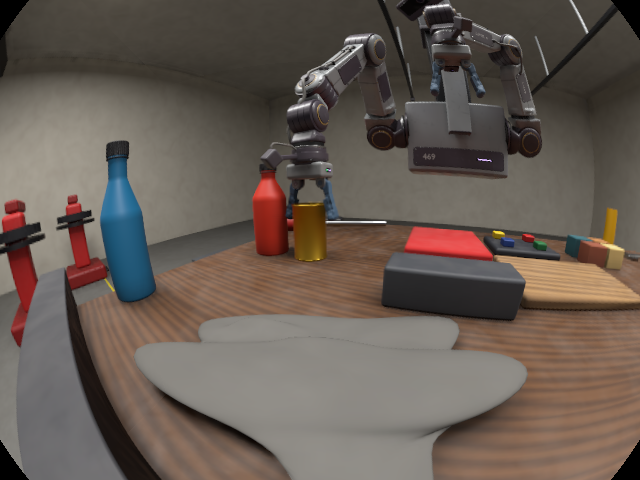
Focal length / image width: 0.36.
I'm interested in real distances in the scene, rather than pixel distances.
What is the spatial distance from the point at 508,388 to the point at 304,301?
0.732 ft

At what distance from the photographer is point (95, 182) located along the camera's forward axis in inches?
112.30

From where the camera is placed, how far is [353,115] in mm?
6134

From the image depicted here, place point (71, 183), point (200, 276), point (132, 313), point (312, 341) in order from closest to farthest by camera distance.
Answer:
point (312, 341) → point (132, 313) → point (200, 276) → point (71, 183)

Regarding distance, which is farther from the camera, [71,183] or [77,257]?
[71,183]

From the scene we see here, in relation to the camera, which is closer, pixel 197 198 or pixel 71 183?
pixel 71 183

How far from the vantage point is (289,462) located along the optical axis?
66 millimetres

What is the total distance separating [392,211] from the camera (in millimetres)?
6329

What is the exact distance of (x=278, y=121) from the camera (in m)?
7.319

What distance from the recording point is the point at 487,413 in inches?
3.43

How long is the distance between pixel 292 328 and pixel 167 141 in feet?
19.682

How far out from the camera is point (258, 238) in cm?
42.9

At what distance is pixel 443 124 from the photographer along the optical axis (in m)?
0.500

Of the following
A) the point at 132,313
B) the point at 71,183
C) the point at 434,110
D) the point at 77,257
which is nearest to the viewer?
the point at 132,313

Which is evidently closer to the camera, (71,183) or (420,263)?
(420,263)

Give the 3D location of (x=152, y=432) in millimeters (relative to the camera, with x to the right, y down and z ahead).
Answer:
(-105, 120, 77)

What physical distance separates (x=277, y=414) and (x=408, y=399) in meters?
0.065

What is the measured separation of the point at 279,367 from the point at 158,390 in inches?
4.05

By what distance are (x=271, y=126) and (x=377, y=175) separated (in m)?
4.308

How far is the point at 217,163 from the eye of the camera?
5.794m

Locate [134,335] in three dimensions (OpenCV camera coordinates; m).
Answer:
(-0.195, 0.100, 0.168)

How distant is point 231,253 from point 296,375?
0.392 meters

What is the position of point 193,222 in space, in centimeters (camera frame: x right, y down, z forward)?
(-332.3, -46.0, 533.1)
